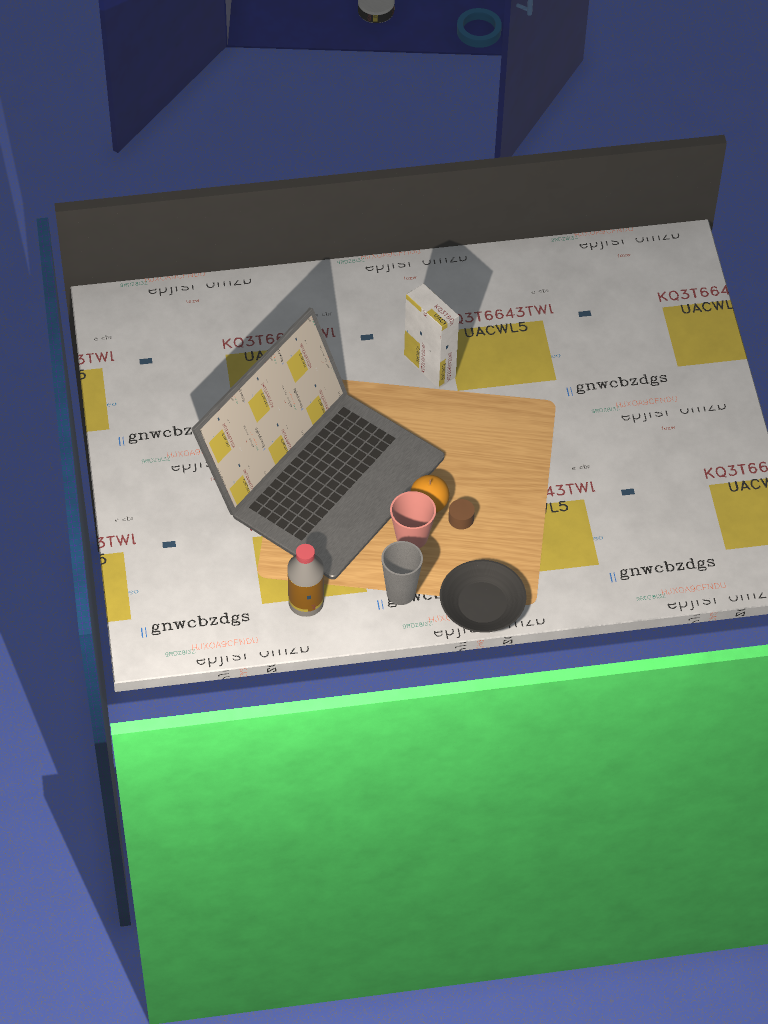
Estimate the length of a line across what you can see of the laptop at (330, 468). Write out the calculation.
Physical span ≈ 34.1 cm
Opposite edges: (239, 380), (385, 522)
Apparent span = √((385 - 239)² + (522 - 380)²) = 204 px
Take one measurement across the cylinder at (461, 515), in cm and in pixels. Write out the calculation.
Physical span ≈ 4.9 cm
Opposite edges: (461, 499), (461, 528)
Apparent span = 528 - 499 = 29 px
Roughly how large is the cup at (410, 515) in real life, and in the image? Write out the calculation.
Physical span ≈ 8.6 cm
Opposite edges: (403, 540), (418, 492)
Apparent span = √((418 - 403)² + (540 - 492)²) = 50 px
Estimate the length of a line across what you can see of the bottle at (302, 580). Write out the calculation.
Physical span ≈ 5.6 cm
Opposite edges: (288, 580), (323, 580)
Apparent span = 323 - 288 = 35 px
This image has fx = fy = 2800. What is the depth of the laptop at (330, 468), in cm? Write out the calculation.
Depth = focal length · physical span / apparent span = 2800 · 34.1 / 204 = 468.0 cm
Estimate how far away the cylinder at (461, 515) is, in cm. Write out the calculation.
Depth = focal length · physical span / apparent span = 2800 · 4.9 / 29 = 473.1 cm
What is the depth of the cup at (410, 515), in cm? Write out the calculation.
Depth = focal length · physical span / apparent span = 2800 · 8.6 / 50 = 481.6 cm
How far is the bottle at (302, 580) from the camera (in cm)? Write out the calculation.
Depth = focal length · physical span / apparent span = 2800 · 5.6 / 35 = 448.0 cm
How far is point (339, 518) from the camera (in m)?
4.665
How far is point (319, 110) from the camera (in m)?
6.338
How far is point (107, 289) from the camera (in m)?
4.953
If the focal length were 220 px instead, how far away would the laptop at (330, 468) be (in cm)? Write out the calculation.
Depth = focal length · physical span / apparent span = 220 · 34.1 / 204 = 36.8 cm
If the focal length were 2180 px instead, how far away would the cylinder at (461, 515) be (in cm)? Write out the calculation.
Depth = focal length · physical span / apparent span = 2180 · 4.9 / 29 = 368.3 cm
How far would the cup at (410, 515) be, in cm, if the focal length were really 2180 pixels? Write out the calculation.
Depth = focal length · physical span / apparent span = 2180 · 8.6 / 50 = 375.0 cm
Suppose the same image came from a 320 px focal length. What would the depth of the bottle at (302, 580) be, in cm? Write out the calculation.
Depth = focal length · physical span / apparent span = 320 · 5.6 / 35 = 51.2 cm
